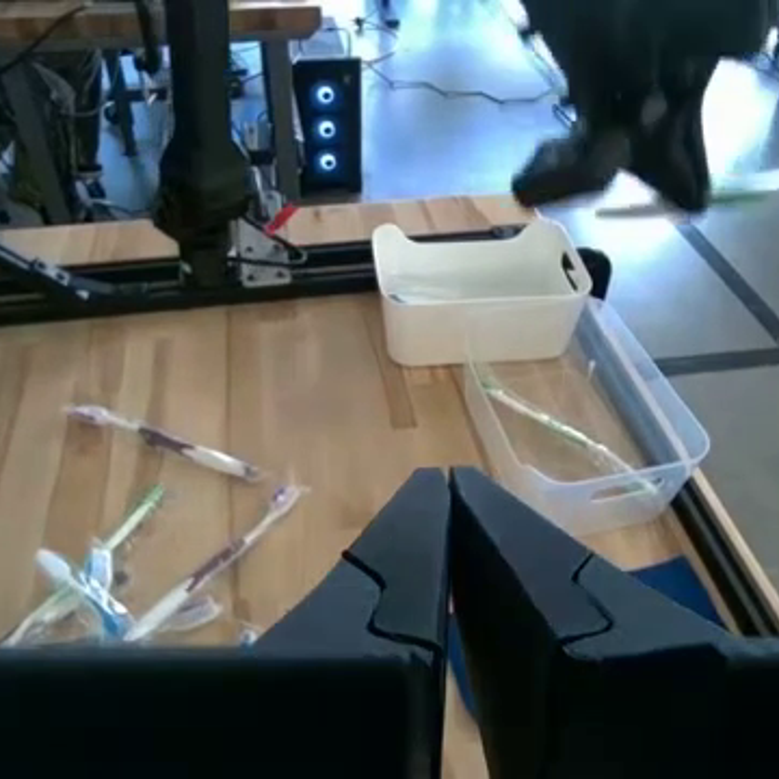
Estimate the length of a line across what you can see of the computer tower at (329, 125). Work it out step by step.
Actual span ≈ 44.2 cm
Opposite edges: (327, 59), (331, 191)
Span in the image = sqrt((331 - 327)^2 + (191 - 59)^2) = 132 px
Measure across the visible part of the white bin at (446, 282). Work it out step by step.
Actual span ≈ 19.4 cm
Opposite edges: (383, 296), (589, 287)
Span in the image = sqrt((589 - 383)^2 + (296 - 287)^2) = 206 px
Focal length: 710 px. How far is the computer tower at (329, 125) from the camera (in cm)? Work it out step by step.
Distance from the camera = focal length * actual span / span in the image = 710 * 44.2 / 132 = 237.7 cm
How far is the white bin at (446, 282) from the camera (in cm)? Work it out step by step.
Distance from the camera = focal length * actual span / span in the image = 710 * 19.4 / 206 = 66.9 cm
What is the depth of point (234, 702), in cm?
3.4
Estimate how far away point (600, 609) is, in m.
0.064
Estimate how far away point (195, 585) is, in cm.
50.3
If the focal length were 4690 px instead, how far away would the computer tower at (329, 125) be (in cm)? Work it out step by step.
Distance from the camera = focal length * actual span / span in the image = 4690 * 44.2 / 132 = 1570.4 cm
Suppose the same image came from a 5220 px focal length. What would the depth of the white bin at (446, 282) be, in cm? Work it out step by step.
Distance from the camera = focal length * actual span / span in the image = 5220 * 19.4 / 206 = 491.6 cm
